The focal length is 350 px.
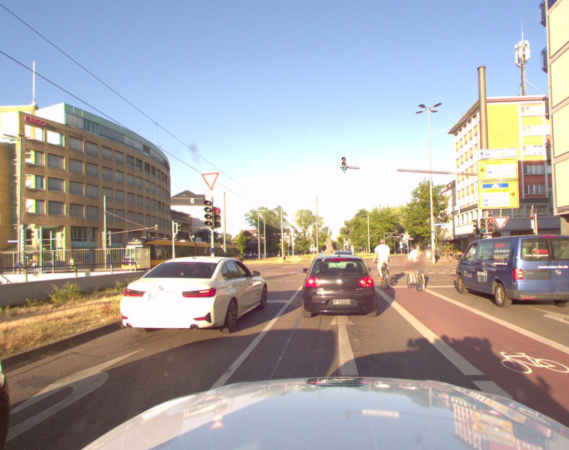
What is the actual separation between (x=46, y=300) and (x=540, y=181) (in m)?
55.3

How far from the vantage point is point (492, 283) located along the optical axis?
897 cm

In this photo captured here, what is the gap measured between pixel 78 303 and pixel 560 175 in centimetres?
2261

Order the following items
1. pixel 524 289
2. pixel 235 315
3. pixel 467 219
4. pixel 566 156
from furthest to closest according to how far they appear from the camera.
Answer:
pixel 467 219 > pixel 566 156 > pixel 524 289 > pixel 235 315

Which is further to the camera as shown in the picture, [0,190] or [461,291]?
[0,190]

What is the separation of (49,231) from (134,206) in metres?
14.1

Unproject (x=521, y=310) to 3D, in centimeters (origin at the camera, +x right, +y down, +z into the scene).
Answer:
(604, 213, 793)

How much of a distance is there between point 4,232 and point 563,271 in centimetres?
7449

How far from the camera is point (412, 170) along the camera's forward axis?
19.3 m

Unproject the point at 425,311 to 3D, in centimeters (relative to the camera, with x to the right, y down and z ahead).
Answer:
(358, 214, 820)

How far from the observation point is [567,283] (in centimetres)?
753

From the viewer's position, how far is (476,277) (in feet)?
32.8

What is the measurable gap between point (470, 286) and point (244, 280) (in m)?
7.59

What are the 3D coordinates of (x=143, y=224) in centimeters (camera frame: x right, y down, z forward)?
(-2739, 18, 7395)

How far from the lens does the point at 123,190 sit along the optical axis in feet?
226

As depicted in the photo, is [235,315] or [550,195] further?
[550,195]

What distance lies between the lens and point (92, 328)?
268 inches

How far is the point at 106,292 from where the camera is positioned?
43.8 ft

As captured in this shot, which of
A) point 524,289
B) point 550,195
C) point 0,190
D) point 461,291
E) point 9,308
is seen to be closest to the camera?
point 524,289

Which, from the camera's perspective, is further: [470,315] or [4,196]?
[4,196]

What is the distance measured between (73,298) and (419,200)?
5841 cm

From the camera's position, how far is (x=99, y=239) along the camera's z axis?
63.0 m

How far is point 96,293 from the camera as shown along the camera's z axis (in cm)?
1324
